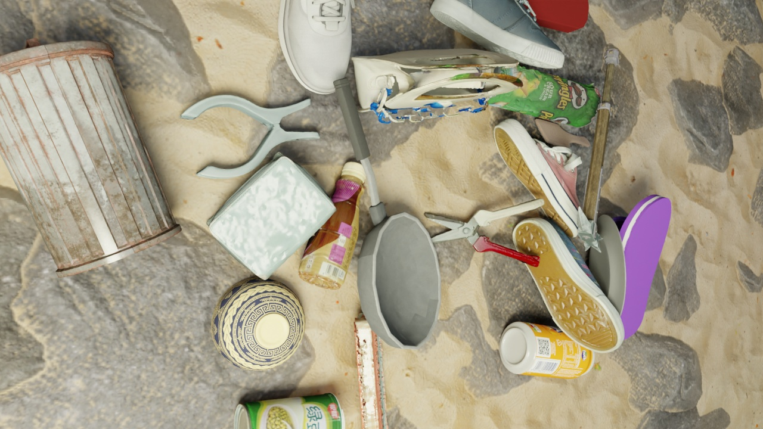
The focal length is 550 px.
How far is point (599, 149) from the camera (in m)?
0.82
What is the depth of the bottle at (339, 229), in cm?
70.4
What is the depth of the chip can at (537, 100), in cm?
86.3
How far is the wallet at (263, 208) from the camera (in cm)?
65.6
